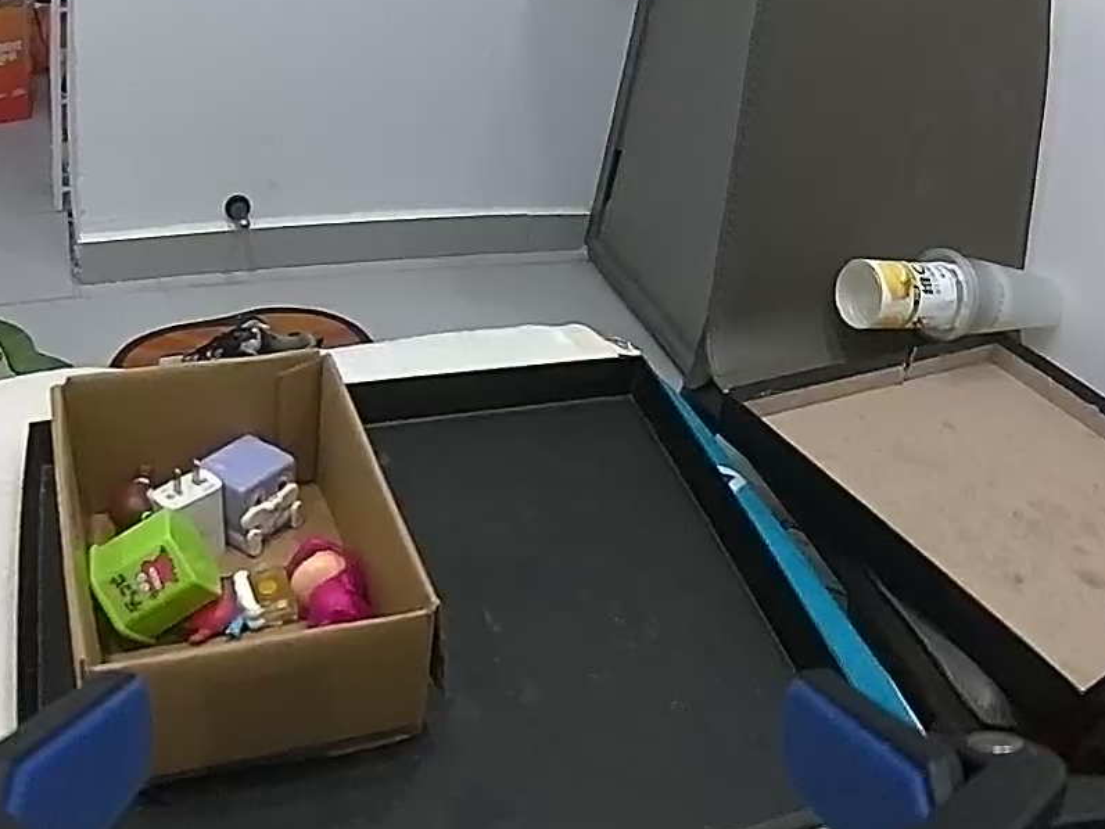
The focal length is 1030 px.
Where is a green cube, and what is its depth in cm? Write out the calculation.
Position in the image: (154, 576)
Endpoints: (121, 531), (183, 621)
Size in pixels = sqrt((183 - 121)^2 + (621 - 531)^2) = 109 px
Actual size: about 5.7 cm
Depth = focal length * actual size / size in pixels = 1030 * 5.7 / 109 = 53.9 cm
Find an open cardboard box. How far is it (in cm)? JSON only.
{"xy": [262, 707], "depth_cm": 44.0}
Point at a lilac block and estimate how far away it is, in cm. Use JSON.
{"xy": [258, 472], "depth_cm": 57.1}
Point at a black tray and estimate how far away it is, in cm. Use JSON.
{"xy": [595, 569], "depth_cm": 62.4}
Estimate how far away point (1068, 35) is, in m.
0.90
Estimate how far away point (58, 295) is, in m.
1.61
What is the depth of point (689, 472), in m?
0.69
